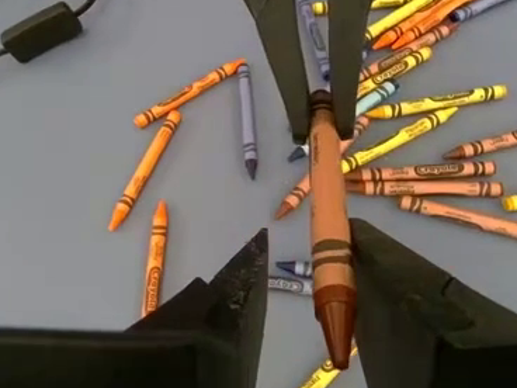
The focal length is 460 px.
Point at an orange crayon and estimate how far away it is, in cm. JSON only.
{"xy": [165, 135], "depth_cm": 31.2}
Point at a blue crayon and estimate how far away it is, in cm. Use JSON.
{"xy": [318, 41], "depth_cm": 33.6}
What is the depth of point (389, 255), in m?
0.08
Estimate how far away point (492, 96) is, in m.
0.29
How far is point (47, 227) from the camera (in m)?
0.30
